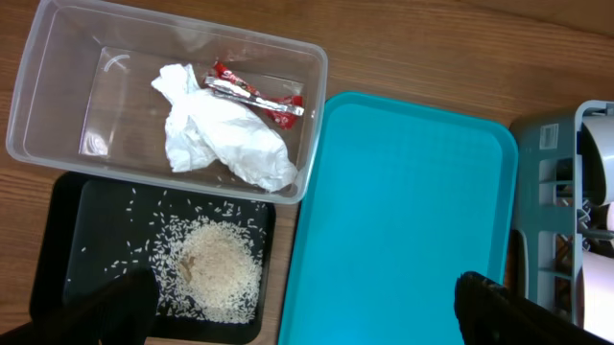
### Sideways, where's the black tray at (90,224) compared to the fingertips, in inches?
11.3 inches to the left

### Along the approach direction, how far is the black tray at (90,224) past the fingertips, in inches?
about 10.3 inches

